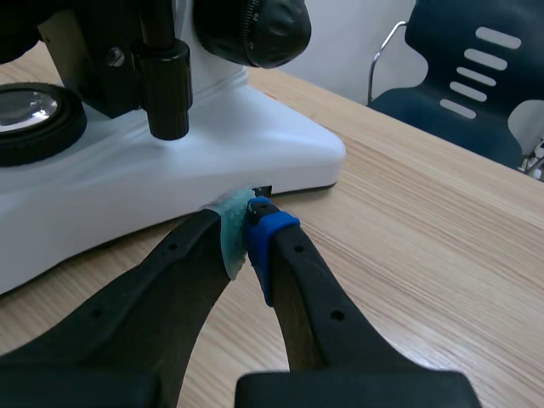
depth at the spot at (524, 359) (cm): 20
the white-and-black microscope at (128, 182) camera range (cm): 19
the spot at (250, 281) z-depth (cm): 21
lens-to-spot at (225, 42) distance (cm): 19
